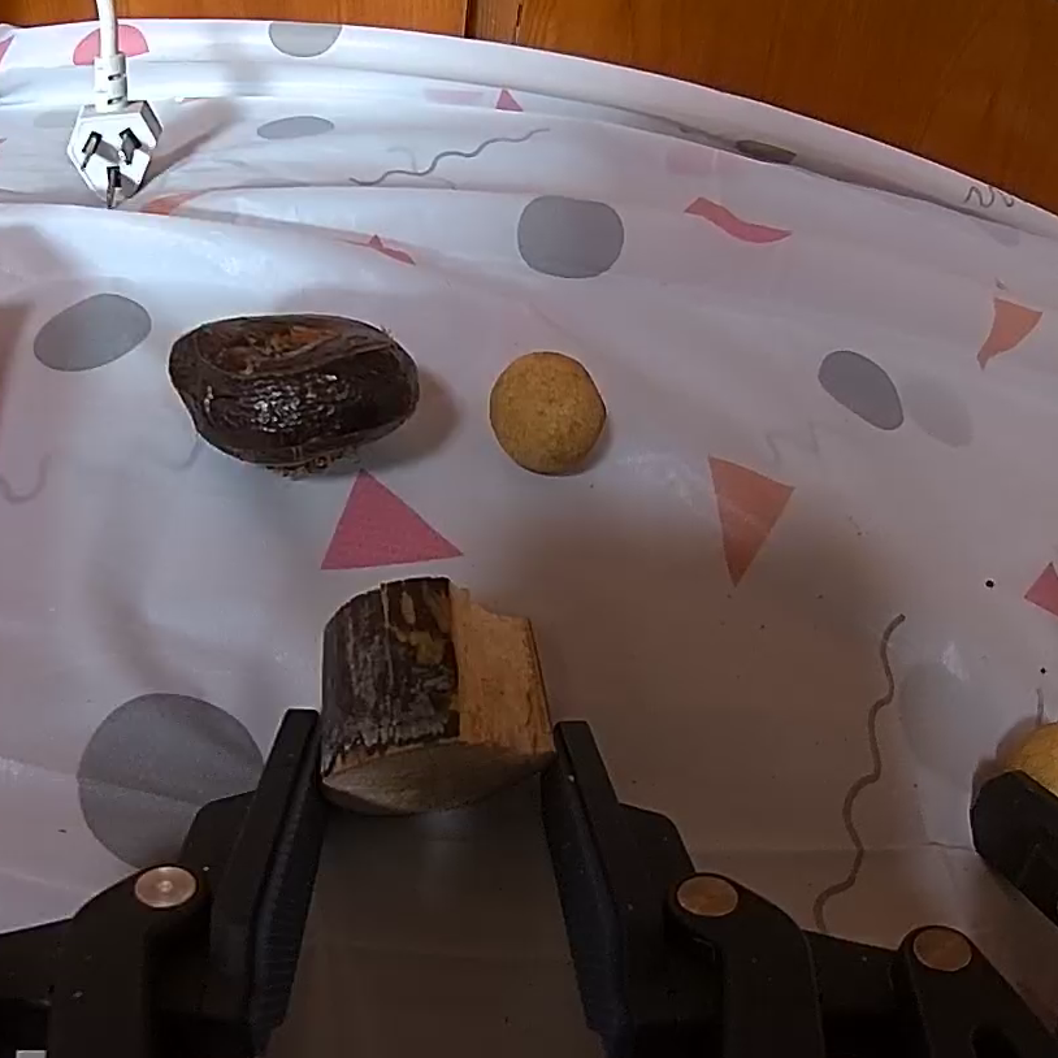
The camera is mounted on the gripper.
> length the dark fruit at <291, 394> please
(1) 4.6 centimetres
(2) 7.4 centimetres
(3) 11.9 centimetres
(4) 2.9 centimetres
1
